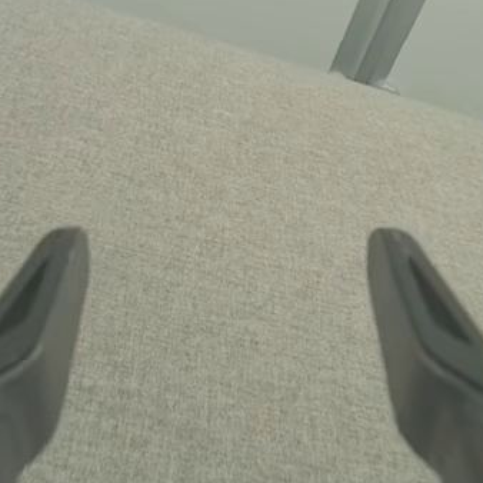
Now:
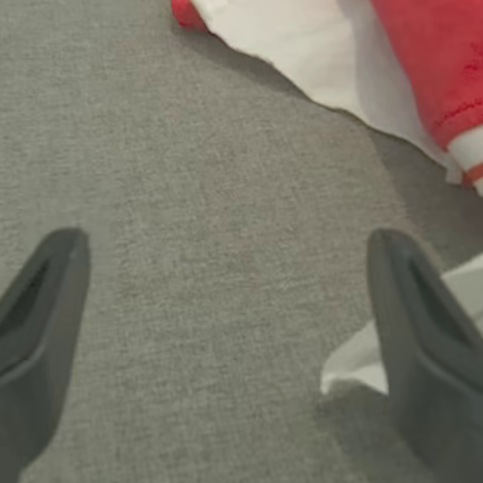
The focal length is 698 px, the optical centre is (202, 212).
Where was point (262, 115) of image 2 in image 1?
[448, 252]
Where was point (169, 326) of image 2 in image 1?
[375, 371]
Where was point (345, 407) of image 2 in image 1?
out of view
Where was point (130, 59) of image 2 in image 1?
[357, 177]
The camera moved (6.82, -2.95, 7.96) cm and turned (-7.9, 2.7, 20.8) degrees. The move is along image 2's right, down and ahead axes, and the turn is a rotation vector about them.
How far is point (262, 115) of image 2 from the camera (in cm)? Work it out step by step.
In image 1: (448, 252)
Lens distortion: small
Corrected for the turn = (448, 252) rotated by (7.9, -2.7, -20.8) degrees = (395, 74)
Disparity in x = 395 - 262 = 133 px
Pixels from centre = 395 - 202 = 193 px
Depth = (focal length * move right - pixels from centre * move ahead) / disparity = (698 * 6.82 - 193 * 7.96) / 133 = (4760.36 - 1536.28) / 133 = 3224.08 / 133 = 24.2 cm
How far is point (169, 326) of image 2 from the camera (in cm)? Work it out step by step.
In image 1: (375, 371)
Lens distortion: small
Corrected for the turn = (375, 371) rotated by (7.9, -2.7, -20.8) degrees = (366, 210)
Disparity in x = 366 - 169 = 197 px
Pixels from centre = 366 - 202 = 164 px
Depth = (focal length * move right - pixels from centre * move ahead) / disparity = (698 * 6.82 - 164 * 7.96) / 197 = (4760.36 - 1305.44) / 197 = 3454.92 / 197 = 17.5 cm
